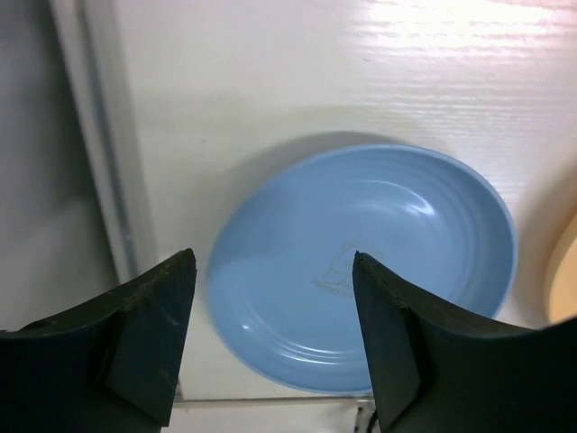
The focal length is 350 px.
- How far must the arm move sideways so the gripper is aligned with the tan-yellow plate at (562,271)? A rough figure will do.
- 19 centimeters to the right
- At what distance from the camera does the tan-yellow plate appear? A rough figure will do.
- 24 centimeters
